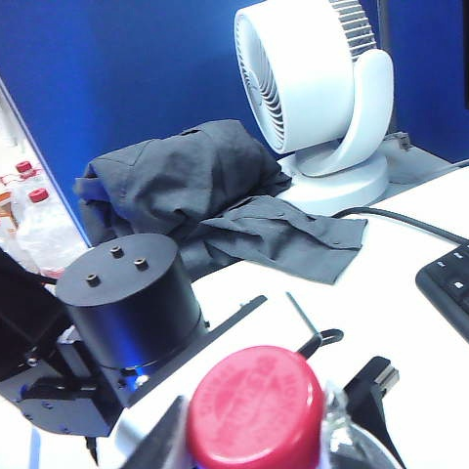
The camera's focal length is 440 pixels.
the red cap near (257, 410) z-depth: 4 inches.
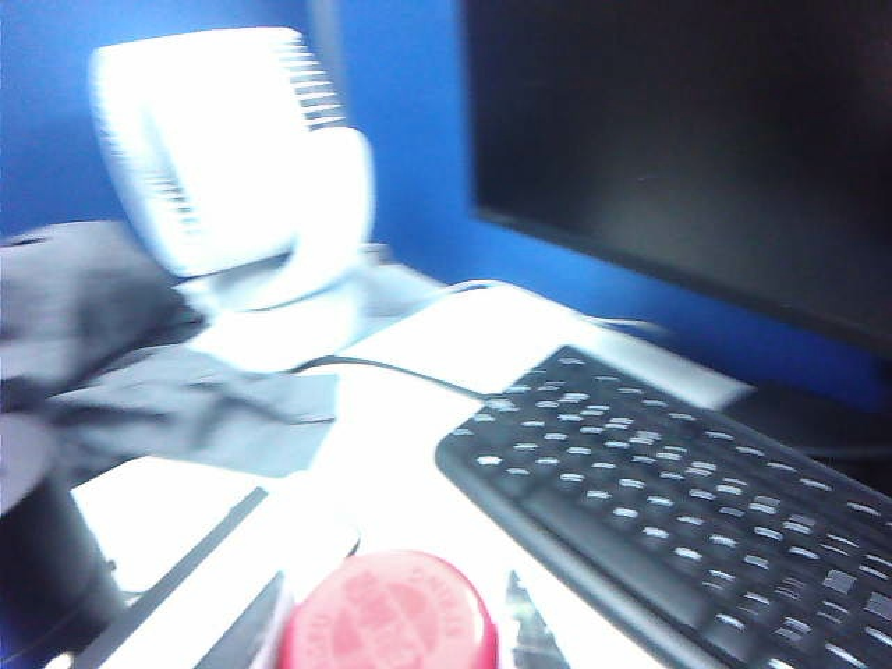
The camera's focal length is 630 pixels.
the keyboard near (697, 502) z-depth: 14 inches.
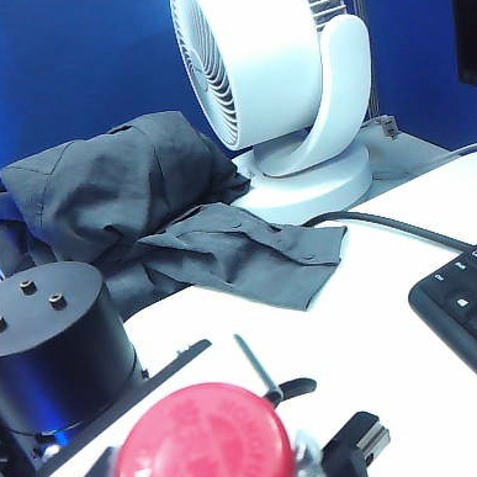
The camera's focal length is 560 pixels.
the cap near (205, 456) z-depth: 4 inches.
